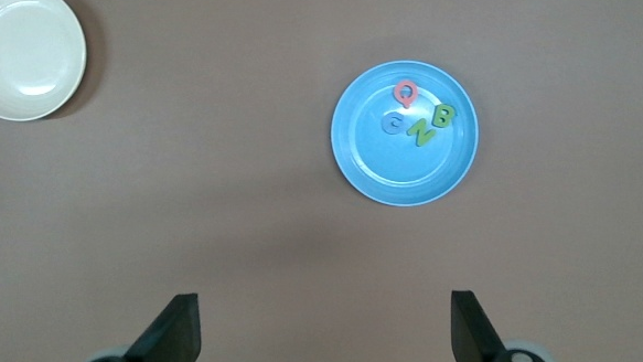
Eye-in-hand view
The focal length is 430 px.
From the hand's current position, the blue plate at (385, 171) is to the right.
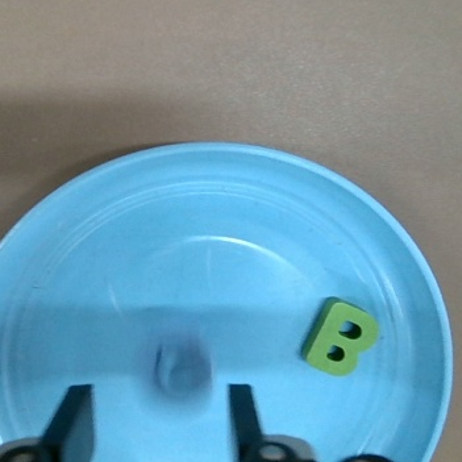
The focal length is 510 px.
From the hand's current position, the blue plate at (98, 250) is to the left.
